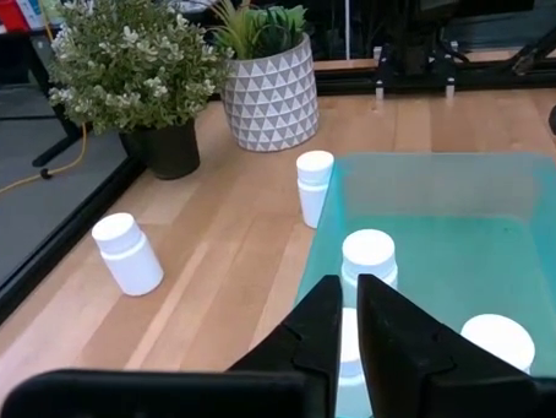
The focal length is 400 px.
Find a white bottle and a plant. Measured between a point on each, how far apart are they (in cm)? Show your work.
White bottle: at (119, 237), depth ≈ 33.4 cm
Plant: at (139, 72), depth ≈ 40.0 cm
Offset in the image plane ≈ 16.5 cm
Depth offset = 40.0 − 33.4 = 6.6 cm
Straight-line distance = √(offset in the image plane² + depth offset²) = √(16.5² + 6.6²) = 17.8 cm
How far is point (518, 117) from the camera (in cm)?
54.3
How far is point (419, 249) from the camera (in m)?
0.371
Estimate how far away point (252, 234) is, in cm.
41.8
